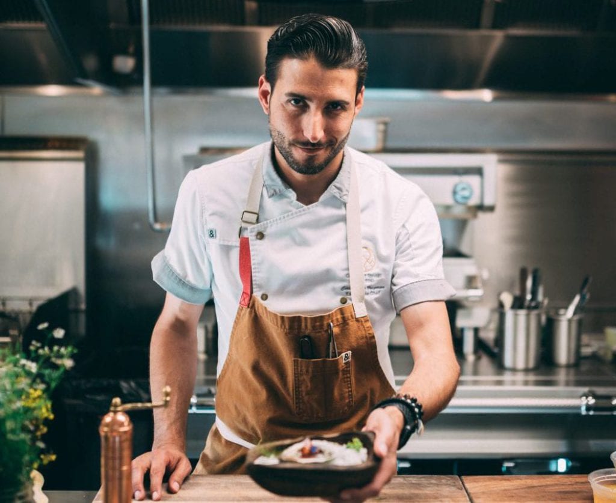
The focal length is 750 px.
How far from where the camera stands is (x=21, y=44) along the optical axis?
135 inches

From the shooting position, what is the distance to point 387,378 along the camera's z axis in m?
1.97

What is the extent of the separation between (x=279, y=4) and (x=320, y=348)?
6.49ft

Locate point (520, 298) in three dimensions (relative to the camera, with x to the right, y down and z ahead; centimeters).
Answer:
(92, 21, 324)

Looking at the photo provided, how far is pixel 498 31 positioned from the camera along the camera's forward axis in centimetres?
337

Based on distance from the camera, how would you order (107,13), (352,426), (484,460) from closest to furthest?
(352,426)
(484,460)
(107,13)

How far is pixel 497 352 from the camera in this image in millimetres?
3266

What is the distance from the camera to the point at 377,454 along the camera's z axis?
1303mm

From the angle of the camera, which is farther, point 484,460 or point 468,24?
point 468,24

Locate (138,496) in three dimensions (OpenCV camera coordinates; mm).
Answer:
(-354, 512, 1565)

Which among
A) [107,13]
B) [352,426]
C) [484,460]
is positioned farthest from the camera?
[107,13]

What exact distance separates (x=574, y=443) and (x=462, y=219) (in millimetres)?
1150

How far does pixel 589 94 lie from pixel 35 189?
2677 millimetres

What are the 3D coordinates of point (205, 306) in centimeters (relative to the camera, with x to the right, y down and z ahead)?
(-45, 24, 331)

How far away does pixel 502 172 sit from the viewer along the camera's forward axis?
363cm

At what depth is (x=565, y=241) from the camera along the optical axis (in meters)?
3.66

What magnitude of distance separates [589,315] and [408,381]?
2.27 metres

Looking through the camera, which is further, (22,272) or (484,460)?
(22,272)

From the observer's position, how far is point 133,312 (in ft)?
12.1

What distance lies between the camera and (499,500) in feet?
5.17

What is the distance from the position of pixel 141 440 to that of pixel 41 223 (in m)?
1.24

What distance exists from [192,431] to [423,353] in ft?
4.35
